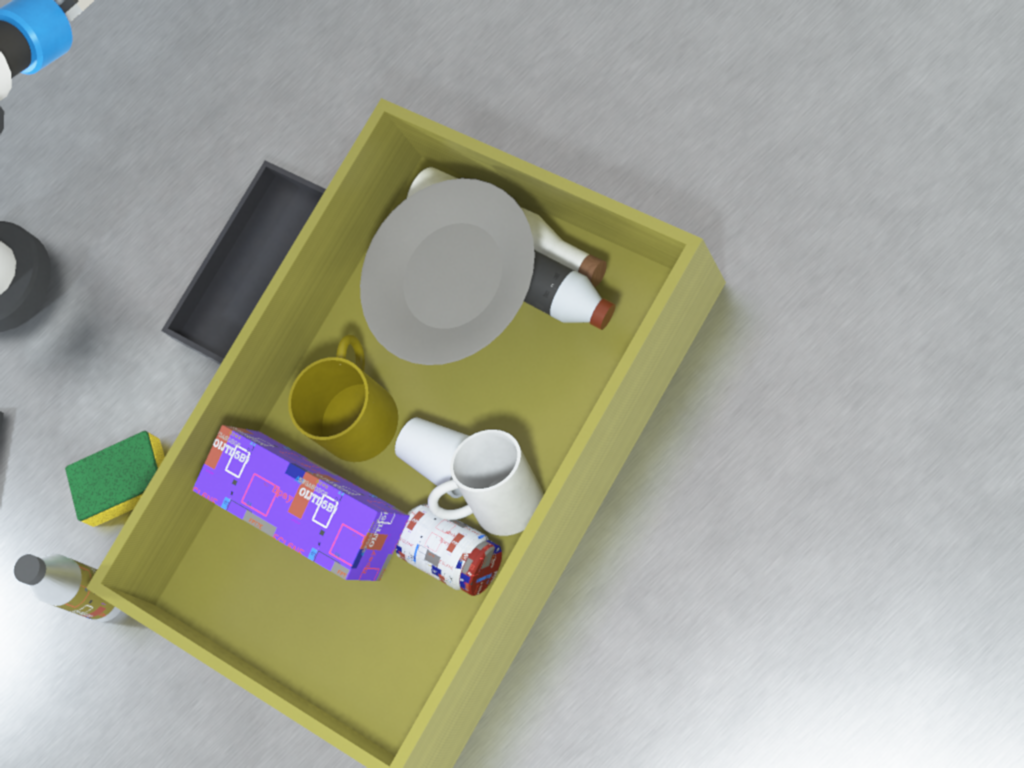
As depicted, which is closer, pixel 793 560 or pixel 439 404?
pixel 793 560

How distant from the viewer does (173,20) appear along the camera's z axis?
7.075 ft

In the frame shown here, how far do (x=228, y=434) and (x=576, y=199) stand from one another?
1.402ft

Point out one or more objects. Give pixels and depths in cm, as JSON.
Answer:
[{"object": "mug", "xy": [339, 404], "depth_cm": 191.6}]

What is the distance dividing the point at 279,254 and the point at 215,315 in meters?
0.101

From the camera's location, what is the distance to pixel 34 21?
1746 millimetres

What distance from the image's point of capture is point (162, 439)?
197.8 centimetres

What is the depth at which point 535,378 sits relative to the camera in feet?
6.100

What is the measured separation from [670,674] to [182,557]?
1.828ft

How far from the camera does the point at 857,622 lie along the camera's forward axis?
168.3 cm

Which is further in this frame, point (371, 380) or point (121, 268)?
point (121, 268)

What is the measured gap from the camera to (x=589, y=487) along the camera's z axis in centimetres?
175.0

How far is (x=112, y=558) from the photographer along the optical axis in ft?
5.944

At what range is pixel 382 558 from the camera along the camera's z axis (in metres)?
1.769

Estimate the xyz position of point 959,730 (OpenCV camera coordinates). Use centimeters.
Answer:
(41.2, 31.9, 162.4)

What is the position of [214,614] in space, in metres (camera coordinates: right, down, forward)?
(-0.319, 0.247, 1.888)

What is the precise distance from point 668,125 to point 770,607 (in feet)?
1.771

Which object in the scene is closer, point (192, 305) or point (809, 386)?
point (809, 386)
